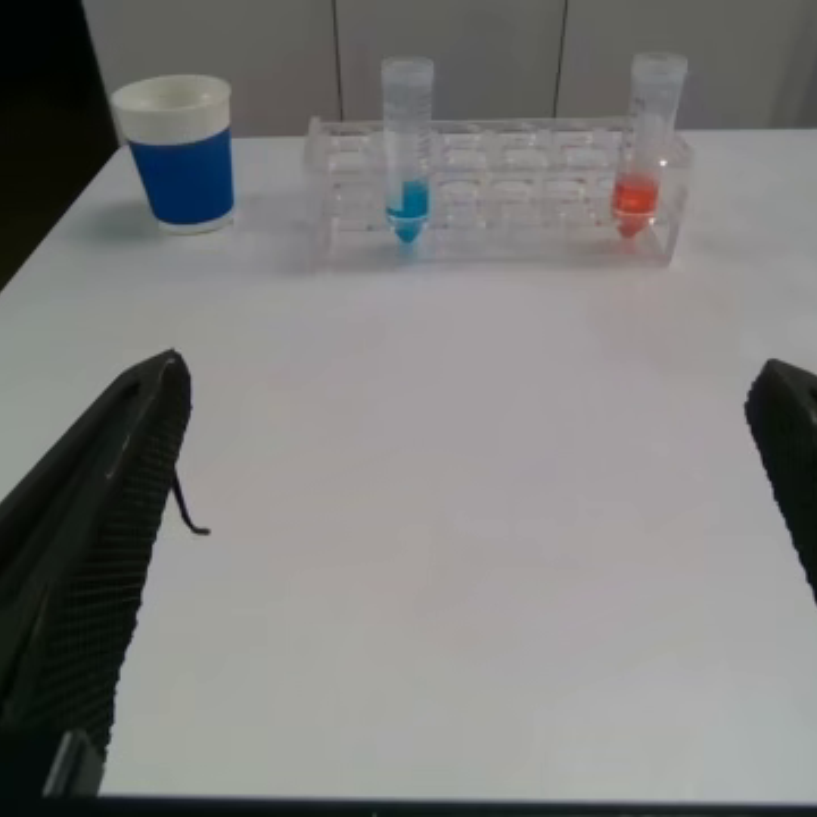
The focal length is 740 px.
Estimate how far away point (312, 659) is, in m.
0.272
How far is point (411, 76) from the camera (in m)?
0.424
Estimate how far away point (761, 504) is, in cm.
32.3
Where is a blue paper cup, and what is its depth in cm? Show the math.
Pixel: (189, 178)
Endpoints: (170, 75), (174, 232)
Apparent span = sqrt((174 - 170)^2 + (232 - 75)^2) = 157 px
Actual span ≈ 10.8 cm
Depth = focal length * actual span / apparent span = 740 * 10.8 / 157 = 50.9 cm
